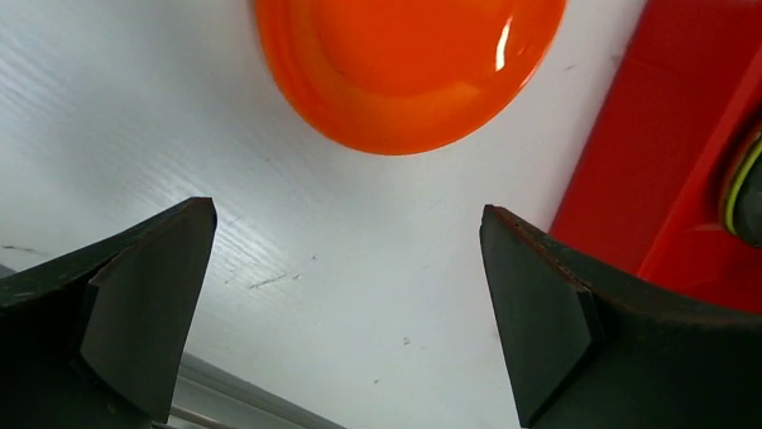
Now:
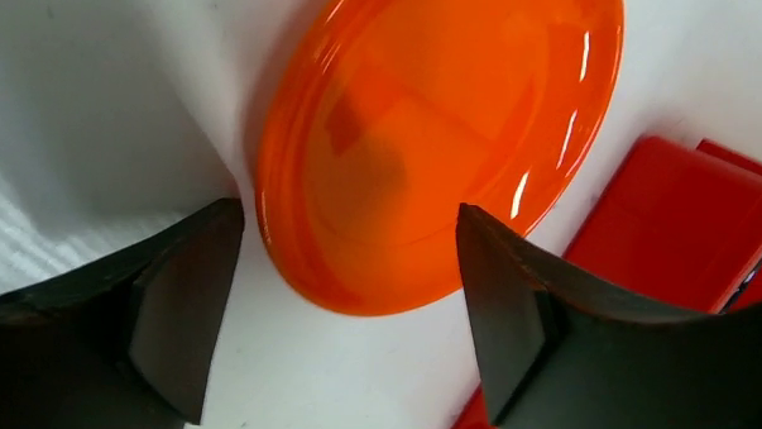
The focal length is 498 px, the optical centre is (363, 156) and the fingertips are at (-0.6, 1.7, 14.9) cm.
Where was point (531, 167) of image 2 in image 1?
[512, 14]
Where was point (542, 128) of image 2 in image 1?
out of view
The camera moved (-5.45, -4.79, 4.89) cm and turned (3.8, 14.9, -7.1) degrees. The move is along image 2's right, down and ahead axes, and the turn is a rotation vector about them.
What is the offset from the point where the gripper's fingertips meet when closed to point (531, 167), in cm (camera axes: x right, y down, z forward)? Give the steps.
In image 1: (512, 14)
Lens distortion: small
Without the rotation = (512, 14) rotated by (-3.8, -14.9, 7.1) degrees = (391, 65)
Parallax in x = 391 − 531 = -140 px
Pixels from centre = 391 − 363 = 28 px
Depth = (focal length × move right − pixels from centre × move ahead) / parallax = (498 × (-5.45) − 28 × 4.89) / (-140) = (-2714.1 − 136.92) / (-140) = -2851.02 / (-140) = 20.4 cm
Right of the camera = (x − centre x) × depth / focal length = (531 − 363) × 20.4 / 498 = 6.9 cm
Down from the camera = (y − centre y) × depth / focal length = (167 − 156) × 20.4 / 498 = 0.5 cm
Offset = (right, down, depth) − fingertips = (6.9, 0.5, 20.4) − (-0.6, 1.7, 14.9) = (7.5, -1.2, 5.5) cm
Is that point where the fingertips would close? no
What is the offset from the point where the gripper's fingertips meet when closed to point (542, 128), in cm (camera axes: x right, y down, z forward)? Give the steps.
In image 1: out of view, so can't triangulate
Estimated depth ≈ 20.3 cm
Right of the camera = (x − centre x) × depth / focal length = (542 − 363) × 20.3 / 498 = 7.3 cm
Down from the camera = (y − centre y) × depth / focal length = (128 − 156) × 20.3 / 498 = -1.1 cm
Offset = (right, down, depth) − fingertips = (7.3, -1.1, 20.3) − (-0.6, 1.7, 14.9) = (7.9, -2.8, 5.4) cm
Is that point where the fingertips would close? no
